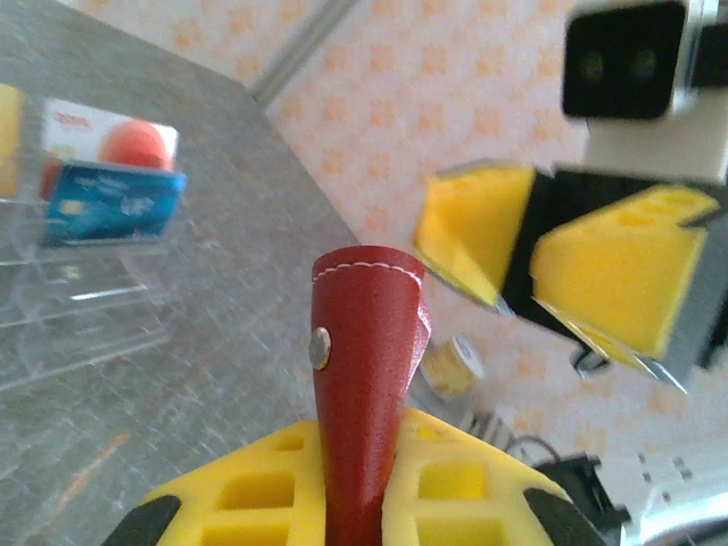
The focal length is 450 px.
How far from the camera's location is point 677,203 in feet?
0.418

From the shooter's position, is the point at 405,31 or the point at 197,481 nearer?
the point at 197,481

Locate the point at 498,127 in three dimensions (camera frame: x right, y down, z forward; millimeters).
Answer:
(225, -234, 713)

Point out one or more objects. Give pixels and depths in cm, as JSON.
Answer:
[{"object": "card holder", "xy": [366, 375], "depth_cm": 6.7}]

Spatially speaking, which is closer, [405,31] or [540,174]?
[540,174]

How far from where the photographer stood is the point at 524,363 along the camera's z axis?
0.722 m

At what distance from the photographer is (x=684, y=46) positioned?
146 mm

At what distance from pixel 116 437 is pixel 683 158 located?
316 mm

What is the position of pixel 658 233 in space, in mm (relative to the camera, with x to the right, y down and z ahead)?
(71, -10, 105)

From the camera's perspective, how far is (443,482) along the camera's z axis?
0.230ft

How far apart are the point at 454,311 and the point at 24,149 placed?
64.1cm

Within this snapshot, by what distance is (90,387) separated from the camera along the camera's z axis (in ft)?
0.900

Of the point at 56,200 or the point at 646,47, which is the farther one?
the point at 56,200

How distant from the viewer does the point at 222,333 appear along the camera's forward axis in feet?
1.276

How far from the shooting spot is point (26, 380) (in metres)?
0.250

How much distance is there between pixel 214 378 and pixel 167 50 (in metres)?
0.567

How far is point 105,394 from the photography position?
279mm

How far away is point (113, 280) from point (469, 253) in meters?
0.284
